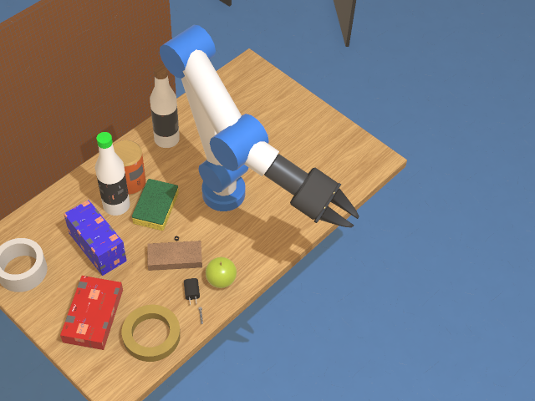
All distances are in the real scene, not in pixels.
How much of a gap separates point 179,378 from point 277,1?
1.75m

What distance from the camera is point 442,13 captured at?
3536 millimetres

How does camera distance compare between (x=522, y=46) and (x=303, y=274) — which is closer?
(x=303, y=274)

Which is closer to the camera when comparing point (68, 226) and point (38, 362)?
point (68, 226)

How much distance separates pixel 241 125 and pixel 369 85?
183.6 cm

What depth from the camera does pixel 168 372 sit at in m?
1.65

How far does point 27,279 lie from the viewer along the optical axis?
170.4 cm

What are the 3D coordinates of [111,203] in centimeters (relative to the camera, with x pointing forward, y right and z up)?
(181.8, -33.9, -0.6)

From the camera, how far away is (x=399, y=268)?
2779mm

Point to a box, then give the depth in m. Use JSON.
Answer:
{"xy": [95, 237], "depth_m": 1.727}

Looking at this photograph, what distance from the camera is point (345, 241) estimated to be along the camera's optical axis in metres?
2.83

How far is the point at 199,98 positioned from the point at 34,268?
1.642ft

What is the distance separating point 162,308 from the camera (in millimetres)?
1695

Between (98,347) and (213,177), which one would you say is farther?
(213,177)

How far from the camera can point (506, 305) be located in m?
2.71

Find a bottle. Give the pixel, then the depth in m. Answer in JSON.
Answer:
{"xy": [164, 109], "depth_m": 1.867}

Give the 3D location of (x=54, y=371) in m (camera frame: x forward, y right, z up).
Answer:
(2.518, -0.641, -0.515)

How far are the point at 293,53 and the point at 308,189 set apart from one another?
192.2 cm

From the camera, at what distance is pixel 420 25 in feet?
11.44
